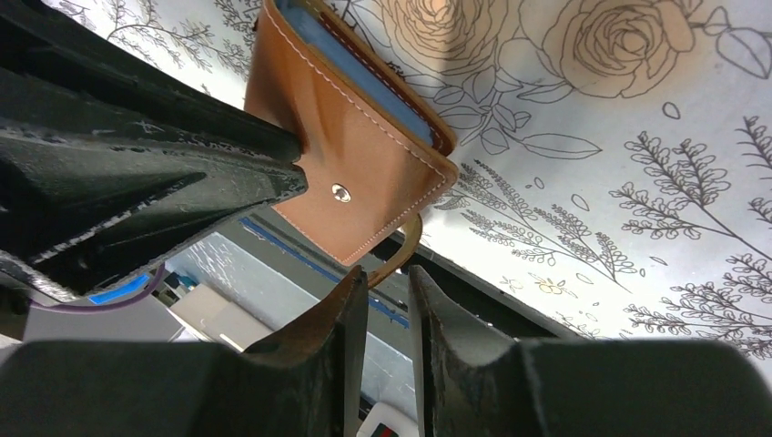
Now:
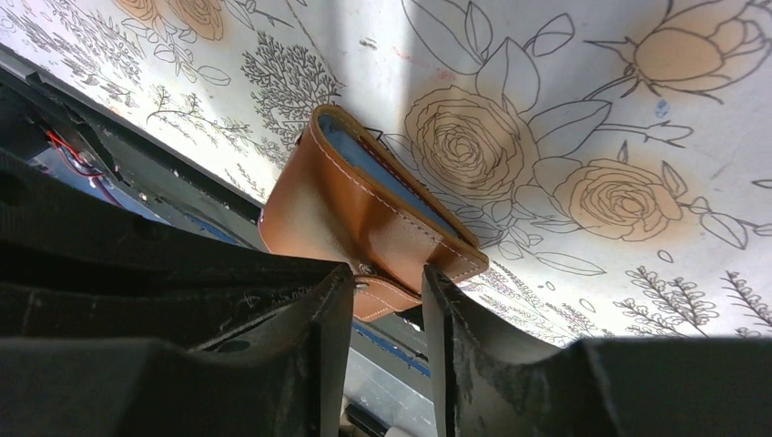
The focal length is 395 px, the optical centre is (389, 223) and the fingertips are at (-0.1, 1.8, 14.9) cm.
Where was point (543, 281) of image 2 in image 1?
[531, 178]
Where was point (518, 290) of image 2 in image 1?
[504, 197]
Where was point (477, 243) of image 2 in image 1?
[456, 140]
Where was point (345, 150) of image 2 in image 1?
[303, 28]
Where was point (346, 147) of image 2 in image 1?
[305, 25]
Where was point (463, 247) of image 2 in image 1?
[431, 153]
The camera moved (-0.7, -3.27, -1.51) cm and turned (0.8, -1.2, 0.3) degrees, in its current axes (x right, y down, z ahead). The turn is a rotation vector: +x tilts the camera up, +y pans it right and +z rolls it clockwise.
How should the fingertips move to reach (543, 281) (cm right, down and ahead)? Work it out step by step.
Same point in image 1: (531, 178)
Lens distortion: small
Corrected for the turn = (531, 178) rotated by (-0.8, 1.2, -0.3) degrees = (540, 182)
Parallax in y = 182 - 281 = -99 px
Pixels from centre = 182 - 223 = -41 px
Depth = (focal length * move down - pixels from centre * move ahead) / parallax = (395 * (-3.27) - (-41) * (-1.51)) / (-99) = (-1291.65 - 61.91) / (-99) = -1353.56 / (-99) = 13.7 cm
Right of the camera = (x - centre x) * depth / focal length = (543 - 389) * 13.7 / 395 = 5.3 cm
Down from the camera = (y - centre y) * depth / focal length = (281 - 223) * 13.7 / 395 = 2.0 cm
Offset = (right, down, depth) - fingertips = (5.3, 2.0, 13.7) - (-0.1, 1.8, 14.9) = (5.4, 0.2, -1.2) cm
Between the fingers? no
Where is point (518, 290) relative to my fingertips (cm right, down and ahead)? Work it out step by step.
Same point in image 1: (504, 197)
Lens distortion: small
Corrected for the turn = (504, 197) rotated by (-0.8, 1.2, -0.3) degrees = (513, 202)
Parallax in y = 202 - 290 = -88 px
Pixels from centre = 202 - 223 = -21 px
Depth = (focal length * move down - pixels from centre * move ahead) / parallax = (395 * (-3.27) - (-21) * (-1.51)) / (-88) = (-1291.65 - 31.71) / (-88) = -1323.36 / (-88) = 15.0 cm
Right of the camera = (x - centre x) * depth / focal length = (518 - 389) * 15.0 / 395 = 4.9 cm
Down from the camera = (y - centre y) * depth / focal length = (290 - 223) * 15.0 / 395 = 2.5 cm
Offset = (right, down, depth) - fingertips = (4.9, 2.5, 15.0) - (-0.1, 1.8, 14.9) = (5.0, 0.7, 0.1) cm
Between the fingers? maybe
